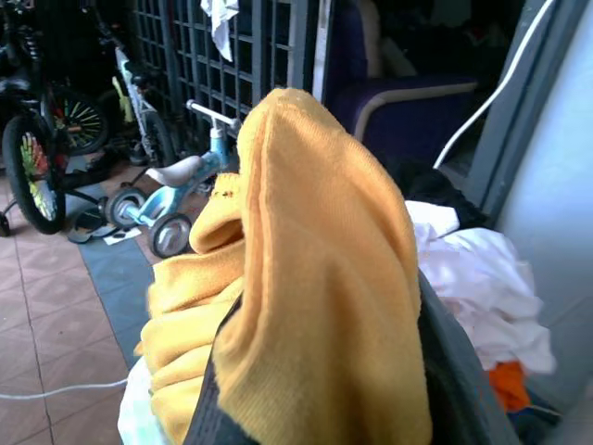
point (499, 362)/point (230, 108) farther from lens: point (230, 108)
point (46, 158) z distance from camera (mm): 1378
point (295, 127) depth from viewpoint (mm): 70
